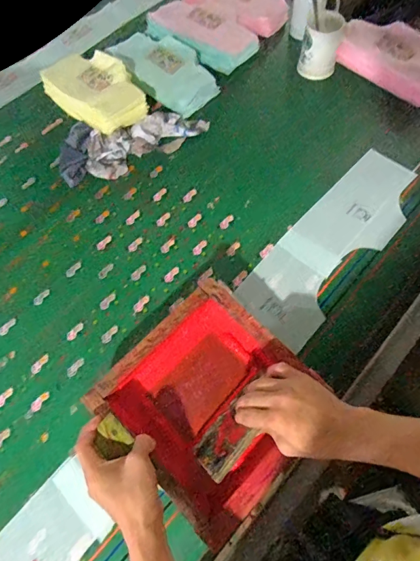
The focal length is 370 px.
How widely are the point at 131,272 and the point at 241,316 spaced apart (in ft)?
0.81

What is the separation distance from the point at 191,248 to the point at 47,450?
0.41 metres

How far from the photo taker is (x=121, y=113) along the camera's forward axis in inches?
30.62

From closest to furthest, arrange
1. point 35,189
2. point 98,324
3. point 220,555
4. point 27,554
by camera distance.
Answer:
1. point 220,555
2. point 27,554
3. point 98,324
4. point 35,189

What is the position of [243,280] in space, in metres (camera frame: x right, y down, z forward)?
(0.061, -0.001, 0.669)

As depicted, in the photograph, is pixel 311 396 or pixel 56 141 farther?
pixel 56 141

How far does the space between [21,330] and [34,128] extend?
494 millimetres

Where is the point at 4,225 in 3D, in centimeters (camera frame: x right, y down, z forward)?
(-42.4, -11.4, 76.4)

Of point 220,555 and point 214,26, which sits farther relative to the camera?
point 214,26

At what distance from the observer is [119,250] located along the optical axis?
712 millimetres

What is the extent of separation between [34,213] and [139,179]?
23.0 centimetres

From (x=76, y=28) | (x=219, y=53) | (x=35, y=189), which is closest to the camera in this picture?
(x=35, y=189)

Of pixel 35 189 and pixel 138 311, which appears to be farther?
pixel 35 189

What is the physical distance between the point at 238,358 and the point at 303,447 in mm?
182

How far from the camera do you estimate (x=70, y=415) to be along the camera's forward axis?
0.60m

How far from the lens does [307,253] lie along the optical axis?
2.241ft

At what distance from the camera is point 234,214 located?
2.396ft

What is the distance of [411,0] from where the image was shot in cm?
167.6

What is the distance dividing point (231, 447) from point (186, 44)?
892mm

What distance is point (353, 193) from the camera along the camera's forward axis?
2.377ft

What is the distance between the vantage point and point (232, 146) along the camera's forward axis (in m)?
0.82

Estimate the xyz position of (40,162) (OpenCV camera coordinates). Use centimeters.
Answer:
(-37.3, -25.9, 81.7)

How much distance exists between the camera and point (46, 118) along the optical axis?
2.854 feet
